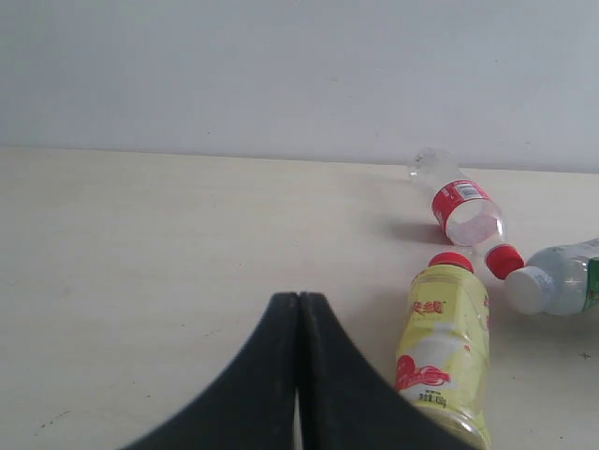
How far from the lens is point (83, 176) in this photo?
23.13 inches

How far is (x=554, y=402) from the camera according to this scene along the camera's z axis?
1.161ft

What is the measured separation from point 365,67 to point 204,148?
0.258 meters

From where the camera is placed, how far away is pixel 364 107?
677 mm

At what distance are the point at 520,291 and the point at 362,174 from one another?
0.312 meters

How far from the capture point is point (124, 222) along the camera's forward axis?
506mm

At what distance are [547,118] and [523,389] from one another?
0.504 meters

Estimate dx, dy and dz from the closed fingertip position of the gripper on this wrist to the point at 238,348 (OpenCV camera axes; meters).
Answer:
(-0.049, 0.083, 0.248)

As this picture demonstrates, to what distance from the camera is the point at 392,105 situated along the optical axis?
68.0 cm

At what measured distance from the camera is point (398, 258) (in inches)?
19.61

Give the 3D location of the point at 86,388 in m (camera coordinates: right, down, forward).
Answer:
(-0.147, 0.128, 0.324)

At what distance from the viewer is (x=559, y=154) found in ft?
2.501

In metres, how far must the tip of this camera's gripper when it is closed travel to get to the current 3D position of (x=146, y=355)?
0.274

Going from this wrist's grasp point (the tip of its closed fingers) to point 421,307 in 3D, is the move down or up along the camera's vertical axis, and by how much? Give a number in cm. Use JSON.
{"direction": "down", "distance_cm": 4.6}

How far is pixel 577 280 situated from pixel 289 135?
0.419 meters

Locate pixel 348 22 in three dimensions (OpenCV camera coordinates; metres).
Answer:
(0.067, -0.238, 0.609)

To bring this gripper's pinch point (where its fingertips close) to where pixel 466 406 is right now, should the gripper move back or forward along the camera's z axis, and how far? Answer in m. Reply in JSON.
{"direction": "forward", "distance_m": 0.154}

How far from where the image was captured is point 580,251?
0.411 metres

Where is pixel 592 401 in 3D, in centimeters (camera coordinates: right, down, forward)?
(22.7, 15.2, 35.7)

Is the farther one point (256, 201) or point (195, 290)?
point (256, 201)

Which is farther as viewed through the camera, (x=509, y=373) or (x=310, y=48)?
(x=310, y=48)

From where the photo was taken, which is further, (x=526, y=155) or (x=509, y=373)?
(x=526, y=155)

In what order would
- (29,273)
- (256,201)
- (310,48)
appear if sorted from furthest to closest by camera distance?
(310,48)
(256,201)
(29,273)

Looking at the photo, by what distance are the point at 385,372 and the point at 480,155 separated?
0.493 metres

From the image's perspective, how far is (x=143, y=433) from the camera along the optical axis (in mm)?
300

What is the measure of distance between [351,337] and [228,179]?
0.306 metres

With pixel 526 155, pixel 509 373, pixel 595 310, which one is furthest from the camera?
pixel 526 155
